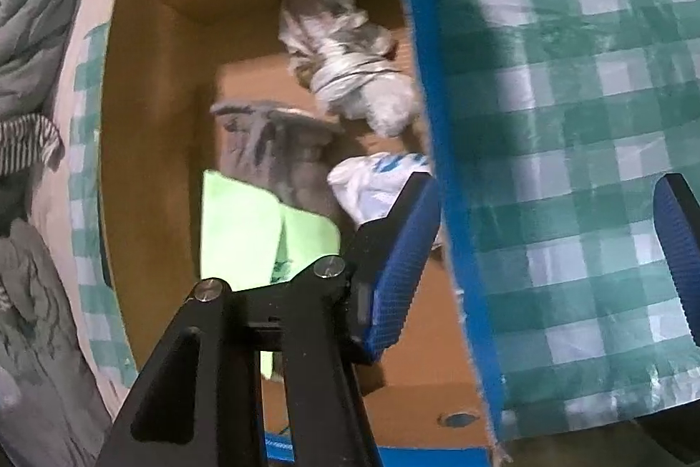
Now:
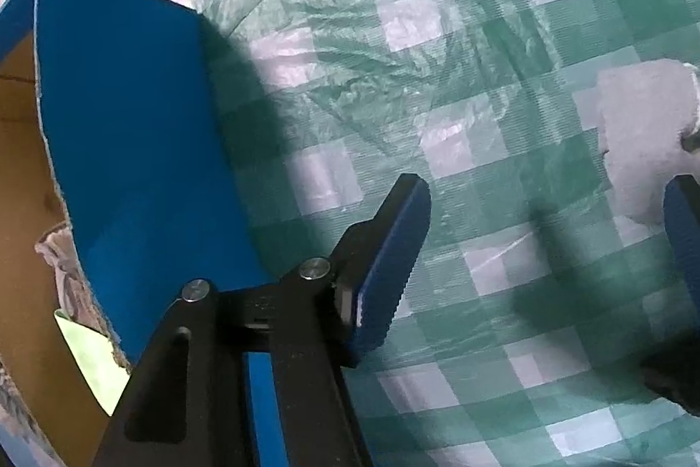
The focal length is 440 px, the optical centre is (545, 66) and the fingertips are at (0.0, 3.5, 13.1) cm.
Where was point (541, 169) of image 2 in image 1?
[670, 97]
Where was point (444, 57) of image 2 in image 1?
[617, 23]
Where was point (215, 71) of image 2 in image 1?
[445, 7]
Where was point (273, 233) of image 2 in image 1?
[480, 122]
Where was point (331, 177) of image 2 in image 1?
[532, 87]
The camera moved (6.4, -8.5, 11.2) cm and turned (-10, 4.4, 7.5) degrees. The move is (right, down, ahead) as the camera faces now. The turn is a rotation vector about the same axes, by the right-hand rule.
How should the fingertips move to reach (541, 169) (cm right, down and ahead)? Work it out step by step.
Same point in image 1: (670, 97)
Lens distortion: small
Corrected for the turn = (670, 97) rotated by (10, -4.4, -7.5) degrees = (633, 6)
Disparity in y = 6 - 169 = -163 px
Pixels from centre = 6 - 66 = -60 px
Depth = (focal length · move down - pixels from centre · move ahead) / disparity = (440 · (-8.5) - (-60) · 11.2) / (-163) = (-3740 - (-672)) / (-163) = -3068 / (-163) = 18.8 cm
Right of the camera = (x - centre x) · depth / focal length = (541 - 545) · 18.8 / 440 = -0.2 cm
Down from the camera = (y - centre y) · depth / focal length = (169 - 66) · 18.8 / 440 = 4.4 cm
From the fingertips = (right, down, depth) - fingertips = (-0.2, 4.4, 18.8) - (0.0, 3.5, 13.1) = (-0.2, 0.9, 5.7) cm
Between the fingers? no
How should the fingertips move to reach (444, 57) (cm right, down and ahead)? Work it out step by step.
Same point in image 1: (617, 23)
Lens distortion: small
Corrected for the turn = (617, 23) rotated by (10, -4.4, -7.5) degrees = (573, -63)
Disparity in x = 573 - 444 = 129 px
Pixels from centre = 573 - 545 = 28 px
Depth = (focal length · move right - pixels from centre · move ahead) / disparity = (440 · 6.4 - 28 · 11.2) / 129 = (2816 - 313.6) / 129 = 2502.4 / 129 = 19.4 cm
Right of the camera = (x - centre x) · depth / focal length = (444 - 545) · 19.4 / 440 = -4.5 cm
Down from the camera = (y - centre y) · depth / focal length = (57 - 66) · 19.4 / 440 = -0.4 cm
From the fingertips = (right, down, depth) - fingertips = (-4.5, -0.4, 19.4) - (0.0, 3.5, 13.1) = (-4.5, -3.9, 6.3) cm
Between the fingers? no
